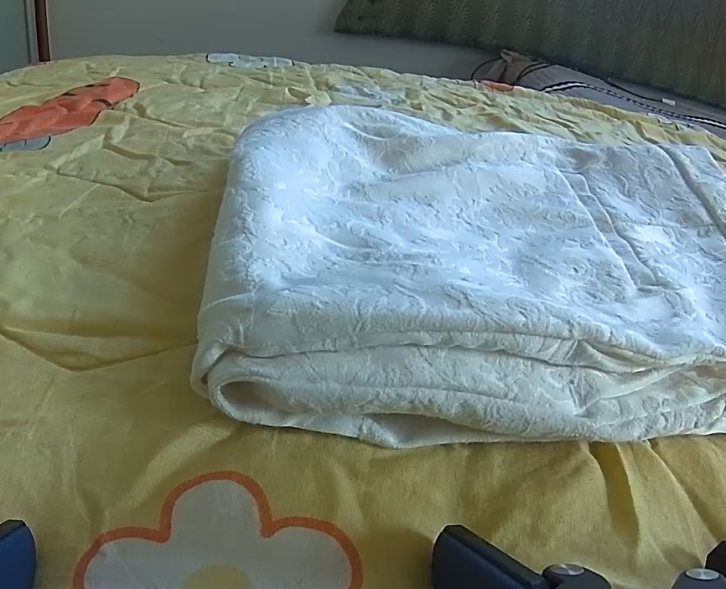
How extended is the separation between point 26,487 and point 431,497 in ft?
0.362

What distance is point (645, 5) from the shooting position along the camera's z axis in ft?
4.428

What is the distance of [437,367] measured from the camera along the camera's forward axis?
0.166 m

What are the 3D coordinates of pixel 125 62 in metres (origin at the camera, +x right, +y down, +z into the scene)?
(-0.269, -0.287, 0.674)

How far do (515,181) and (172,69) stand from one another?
1.563ft

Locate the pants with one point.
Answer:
(501,291)

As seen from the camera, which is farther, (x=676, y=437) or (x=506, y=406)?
(x=676, y=437)

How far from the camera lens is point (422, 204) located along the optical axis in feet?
0.917

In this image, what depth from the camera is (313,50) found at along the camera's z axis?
4.781 ft

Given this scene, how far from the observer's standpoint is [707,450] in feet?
0.644

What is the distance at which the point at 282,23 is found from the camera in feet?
4.672

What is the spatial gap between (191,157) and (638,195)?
266mm

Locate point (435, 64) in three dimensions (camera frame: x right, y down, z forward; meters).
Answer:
(0.195, -0.568, 1.467)

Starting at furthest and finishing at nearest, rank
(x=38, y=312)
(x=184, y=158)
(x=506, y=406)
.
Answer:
(x=184, y=158) > (x=38, y=312) > (x=506, y=406)

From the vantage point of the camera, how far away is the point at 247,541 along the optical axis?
0.140 meters

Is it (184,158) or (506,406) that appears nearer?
(506,406)

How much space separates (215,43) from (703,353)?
1488 mm

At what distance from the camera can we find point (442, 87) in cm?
70.1
